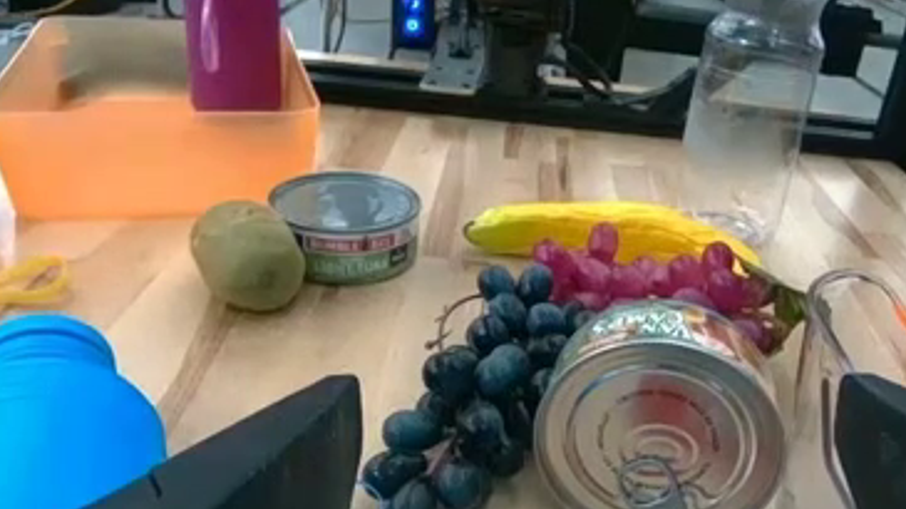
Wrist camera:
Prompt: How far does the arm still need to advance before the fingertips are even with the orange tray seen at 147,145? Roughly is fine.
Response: 14 inches

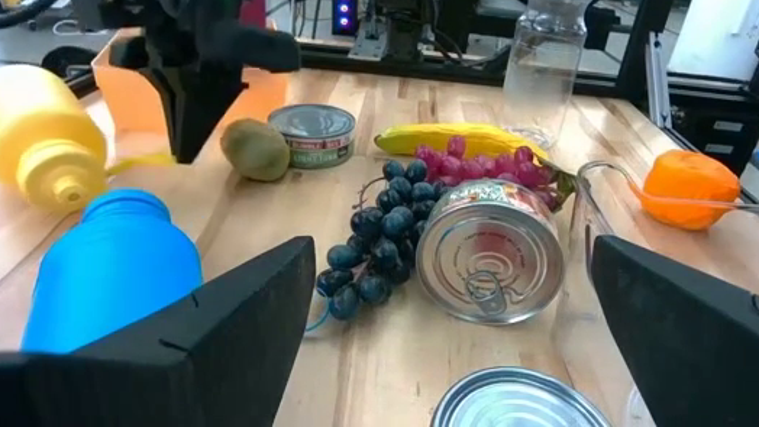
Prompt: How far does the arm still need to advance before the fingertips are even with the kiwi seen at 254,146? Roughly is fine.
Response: 11 inches

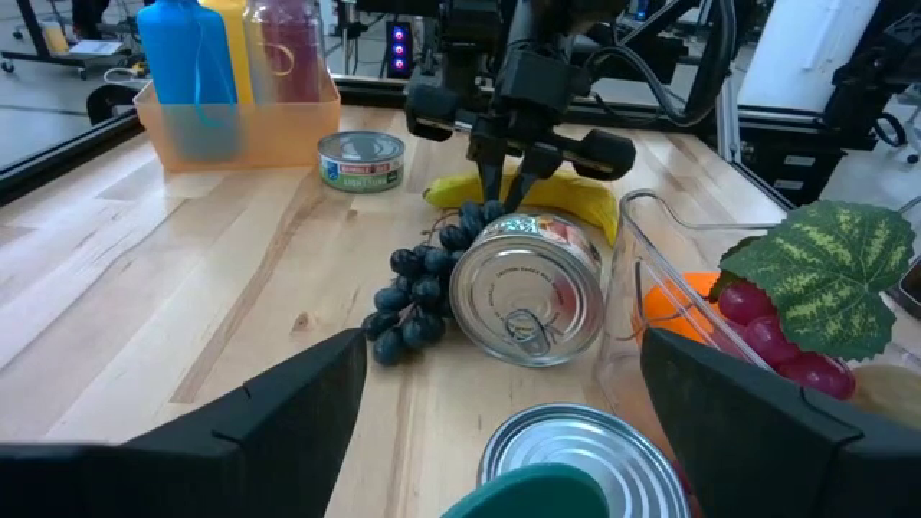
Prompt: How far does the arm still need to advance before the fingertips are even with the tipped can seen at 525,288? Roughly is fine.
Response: 5 inches

